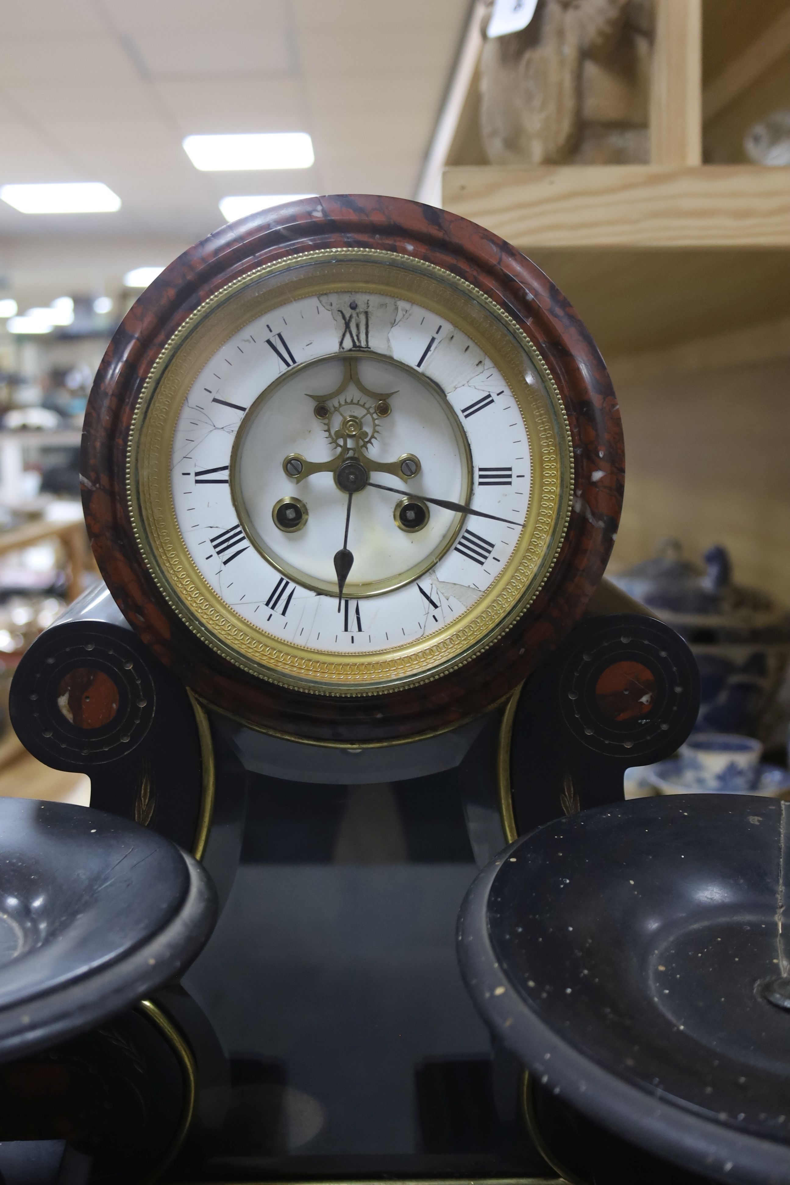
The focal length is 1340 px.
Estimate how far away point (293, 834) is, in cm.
54.7
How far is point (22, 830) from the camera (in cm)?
47.2
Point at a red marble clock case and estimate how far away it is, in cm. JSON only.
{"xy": [460, 262], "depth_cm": 51.2}
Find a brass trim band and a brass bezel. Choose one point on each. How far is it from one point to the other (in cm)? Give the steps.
Brass trim band: pixel (204, 777), depth ≈ 54.4 cm
Brass bezel: pixel (159, 465), depth ≈ 51.6 cm
Offset across the image ≈ 12.5 cm
Depth offset = 54.4 - 51.6 = 2.8 cm
Total distance = sqrt(offset across the image^2 + depth offset^2) = sqrt(12.5^2 + 2.8^2) = 12.8 cm
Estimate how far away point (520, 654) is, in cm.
52.4
